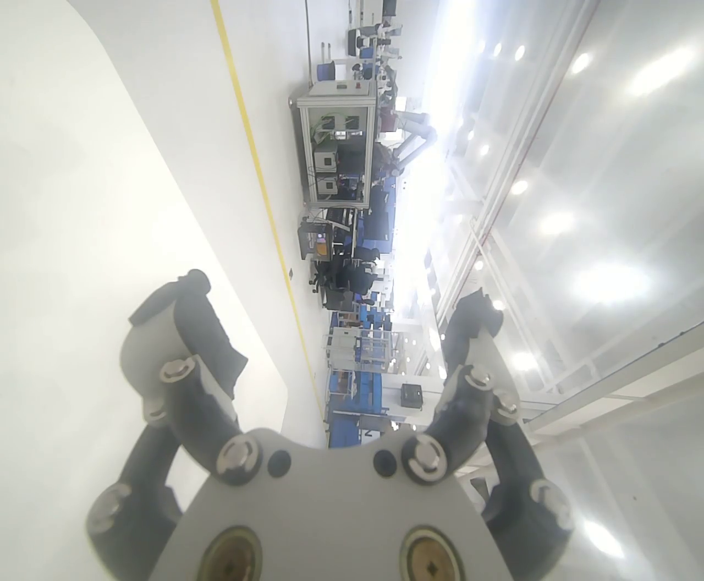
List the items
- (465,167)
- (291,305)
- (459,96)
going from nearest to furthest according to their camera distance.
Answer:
1. (291,305)
2. (459,96)
3. (465,167)

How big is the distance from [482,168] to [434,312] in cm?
397.3

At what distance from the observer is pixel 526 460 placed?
0.073m

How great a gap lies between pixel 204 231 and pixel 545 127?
20.946ft

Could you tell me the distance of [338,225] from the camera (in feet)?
11.178

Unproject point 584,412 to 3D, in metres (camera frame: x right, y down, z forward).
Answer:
(4.356, 2.187, 4.336)

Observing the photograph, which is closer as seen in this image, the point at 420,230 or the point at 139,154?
the point at 139,154

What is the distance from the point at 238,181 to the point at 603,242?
5.356 meters

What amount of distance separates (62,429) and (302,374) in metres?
4.000

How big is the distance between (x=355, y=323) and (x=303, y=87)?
5252 mm

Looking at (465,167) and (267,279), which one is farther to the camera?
(465,167)

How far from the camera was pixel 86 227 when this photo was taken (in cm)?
22.9

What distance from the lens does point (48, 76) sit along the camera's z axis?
0.642 feet

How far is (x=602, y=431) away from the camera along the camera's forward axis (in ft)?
14.020

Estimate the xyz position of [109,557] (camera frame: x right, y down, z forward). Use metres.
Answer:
(-0.053, 0.063, 0.057)

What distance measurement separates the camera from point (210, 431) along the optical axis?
69mm

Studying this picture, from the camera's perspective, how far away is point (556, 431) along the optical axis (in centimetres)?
497.1

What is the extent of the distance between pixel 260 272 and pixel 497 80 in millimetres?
6682

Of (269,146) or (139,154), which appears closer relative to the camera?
(139,154)

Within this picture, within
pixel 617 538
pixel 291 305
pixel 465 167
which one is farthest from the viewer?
pixel 465 167

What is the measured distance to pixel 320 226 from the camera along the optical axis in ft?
10.804

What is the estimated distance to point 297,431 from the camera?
13.078 ft

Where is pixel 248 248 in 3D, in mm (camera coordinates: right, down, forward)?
(-699, -309, 1910)
